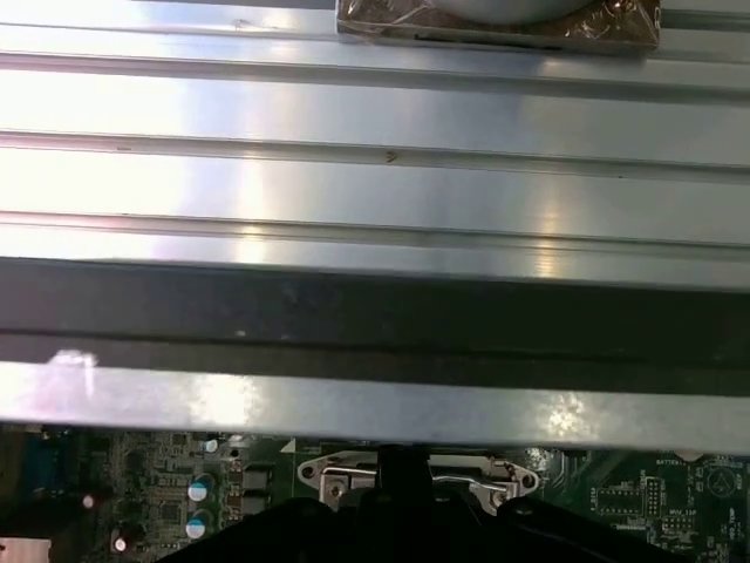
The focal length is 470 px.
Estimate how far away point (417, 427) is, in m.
0.190
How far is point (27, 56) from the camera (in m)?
0.231
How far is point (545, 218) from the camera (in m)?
0.236
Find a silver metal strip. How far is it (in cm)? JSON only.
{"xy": [722, 419], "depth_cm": 19.6}
